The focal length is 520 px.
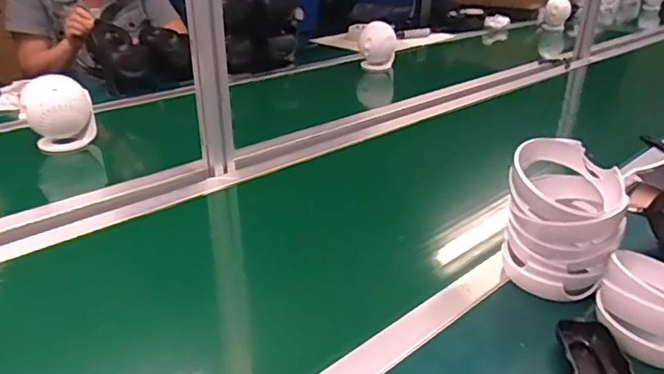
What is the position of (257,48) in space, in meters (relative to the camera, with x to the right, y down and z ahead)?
(-0.220, -0.407, 1.530)

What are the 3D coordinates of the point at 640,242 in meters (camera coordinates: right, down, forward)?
(0.409, 0.073, 0.688)

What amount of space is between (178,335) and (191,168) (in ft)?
4.270

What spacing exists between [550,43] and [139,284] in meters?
2.017

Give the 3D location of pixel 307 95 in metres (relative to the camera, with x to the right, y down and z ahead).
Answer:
(-0.077, -0.283, 1.614)

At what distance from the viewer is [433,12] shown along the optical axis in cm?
228.3

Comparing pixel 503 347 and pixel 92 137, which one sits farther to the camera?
pixel 92 137

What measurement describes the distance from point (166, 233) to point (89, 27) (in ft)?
2.842

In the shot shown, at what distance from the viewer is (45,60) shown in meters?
1.531

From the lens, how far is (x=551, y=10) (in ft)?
7.607

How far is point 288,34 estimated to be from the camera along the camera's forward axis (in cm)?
153.7

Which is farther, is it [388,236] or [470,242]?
[388,236]

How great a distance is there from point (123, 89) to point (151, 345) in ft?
3.537

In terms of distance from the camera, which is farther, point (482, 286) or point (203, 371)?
point (203, 371)

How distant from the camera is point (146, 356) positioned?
6.427 ft

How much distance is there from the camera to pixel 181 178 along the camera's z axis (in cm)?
89.0

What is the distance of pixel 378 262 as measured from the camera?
1414 millimetres

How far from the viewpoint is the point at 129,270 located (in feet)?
6.434

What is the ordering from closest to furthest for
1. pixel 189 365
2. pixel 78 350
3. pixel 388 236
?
pixel 388 236, pixel 78 350, pixel 189 365

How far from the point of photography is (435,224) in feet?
4.588

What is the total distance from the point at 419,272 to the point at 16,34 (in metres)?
1.430

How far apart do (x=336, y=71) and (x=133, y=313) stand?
1.183 metres

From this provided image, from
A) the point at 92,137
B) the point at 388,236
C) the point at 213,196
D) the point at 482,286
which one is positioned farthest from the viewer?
the point at 388,236
